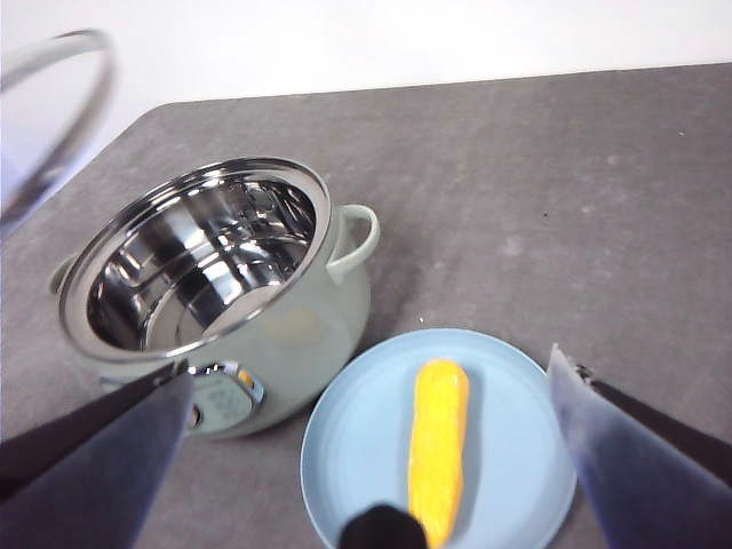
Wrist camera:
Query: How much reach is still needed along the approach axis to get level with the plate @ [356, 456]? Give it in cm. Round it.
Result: That'd be 21 centimeters.
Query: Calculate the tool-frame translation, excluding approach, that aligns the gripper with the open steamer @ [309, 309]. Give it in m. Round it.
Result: It's 0.05 meters left and 0.09 meters down in the gripper's frame.
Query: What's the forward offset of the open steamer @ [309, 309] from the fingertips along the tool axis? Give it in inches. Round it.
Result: Still 9 inches.
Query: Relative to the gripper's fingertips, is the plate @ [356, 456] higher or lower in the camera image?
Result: In the camera image, the plate @ [356, 456] appears lower than the gripper's fingertips.
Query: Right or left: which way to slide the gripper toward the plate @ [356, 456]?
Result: The answer is left.
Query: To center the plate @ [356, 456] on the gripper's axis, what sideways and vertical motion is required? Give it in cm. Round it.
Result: Aligning the claw with the plate @ [356, 456] in the gripper frame takes 1 centimeter left and 21 centimeters down.
